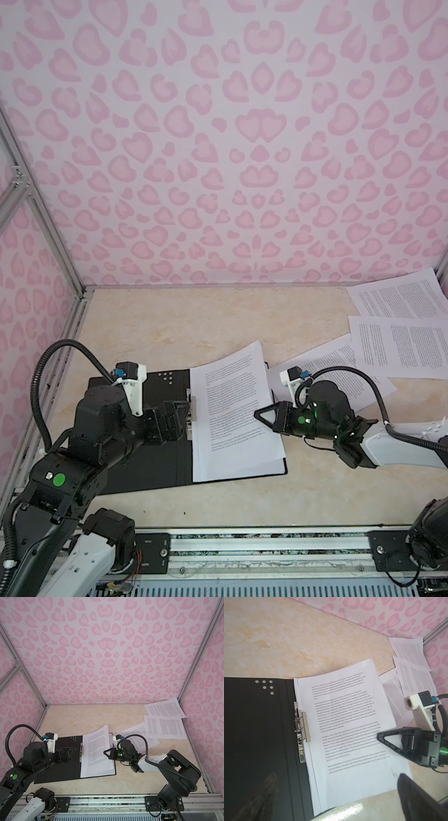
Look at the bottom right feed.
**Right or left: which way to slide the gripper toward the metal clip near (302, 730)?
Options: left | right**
left

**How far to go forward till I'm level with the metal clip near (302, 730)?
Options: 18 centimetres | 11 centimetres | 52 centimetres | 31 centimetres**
18 centimetres

